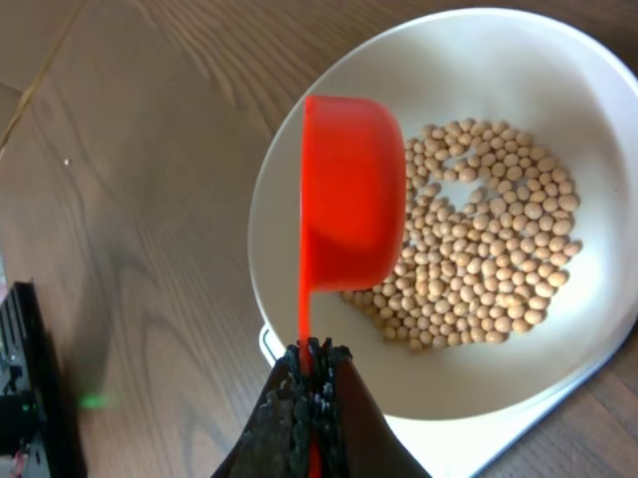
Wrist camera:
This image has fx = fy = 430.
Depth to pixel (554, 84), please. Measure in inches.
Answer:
approx. 6.8 in
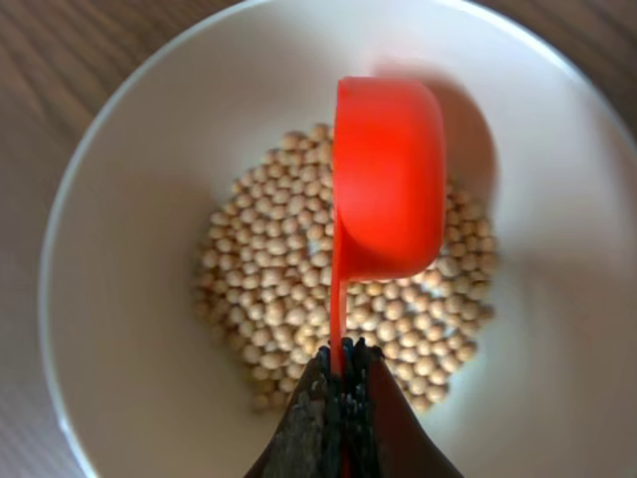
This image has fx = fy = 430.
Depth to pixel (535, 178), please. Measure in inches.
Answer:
approx. 5.2 in
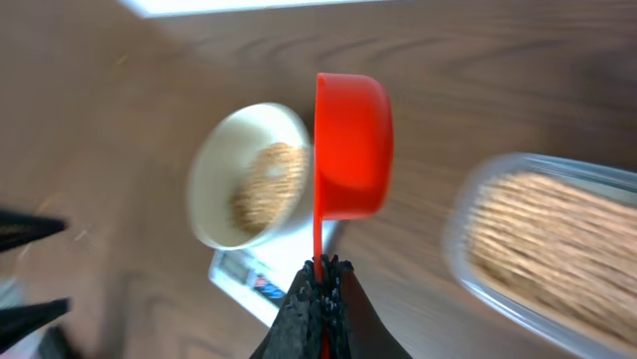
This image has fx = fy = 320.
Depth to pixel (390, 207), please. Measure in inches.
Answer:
approx. 14.2 in
